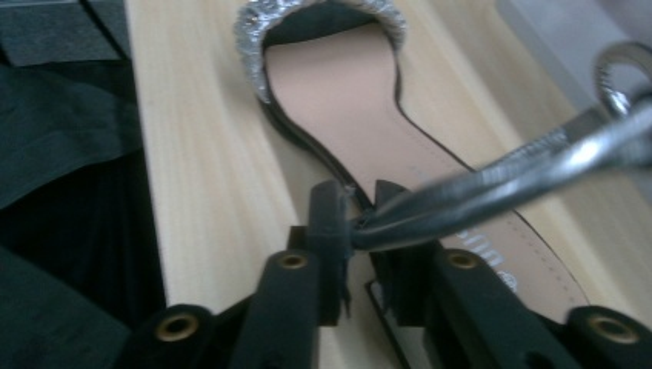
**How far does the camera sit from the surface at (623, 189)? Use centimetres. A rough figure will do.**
20 centimetres

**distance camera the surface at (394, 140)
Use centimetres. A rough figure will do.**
18 centimetres

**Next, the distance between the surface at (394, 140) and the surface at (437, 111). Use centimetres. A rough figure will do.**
4 centimetres

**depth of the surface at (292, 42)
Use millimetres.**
191 millimetres

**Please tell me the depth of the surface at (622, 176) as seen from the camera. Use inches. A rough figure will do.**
8 inches

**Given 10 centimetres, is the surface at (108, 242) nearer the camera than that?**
no

